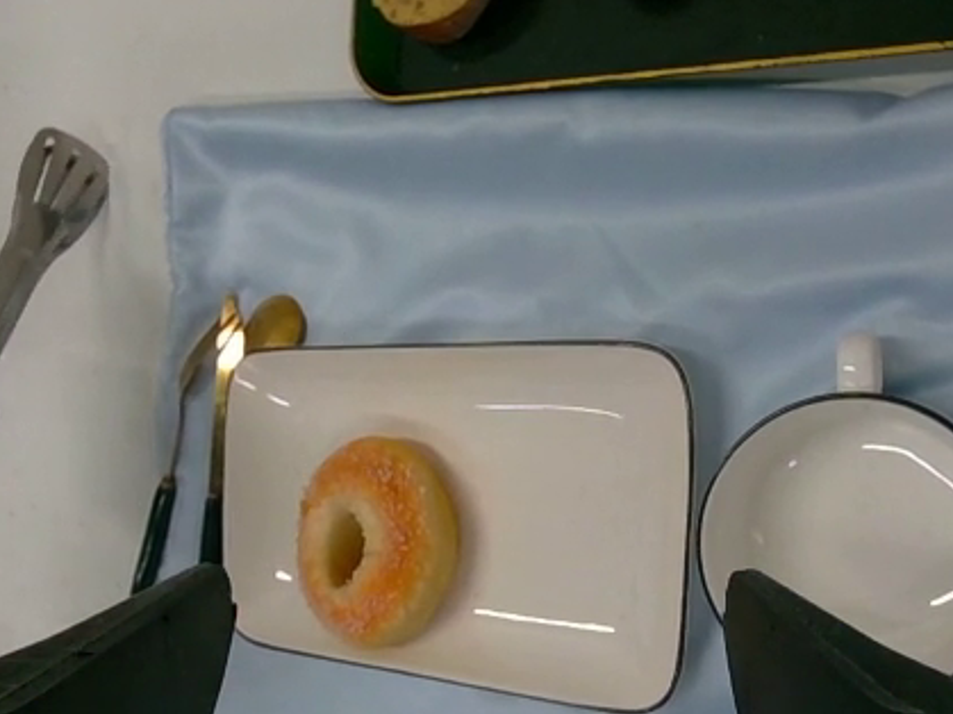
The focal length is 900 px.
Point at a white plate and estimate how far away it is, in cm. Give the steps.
Pixel: (562, 442)
Edge pixels: (458, 346), (458, 681)
Size in pixels = 681 - 346 = 335 px
Real size ≈ 15.3 cm
Depth = focal length * real size / size in pixels = 900 * 15.3 / 335 = 41.1 cm
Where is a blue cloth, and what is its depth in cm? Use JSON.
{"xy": [724, 226], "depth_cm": 35.8}
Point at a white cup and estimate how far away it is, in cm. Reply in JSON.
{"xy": [860, 499], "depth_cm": 32.5}
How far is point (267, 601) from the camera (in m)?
0.466
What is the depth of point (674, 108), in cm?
36.0
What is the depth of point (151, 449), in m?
0.538
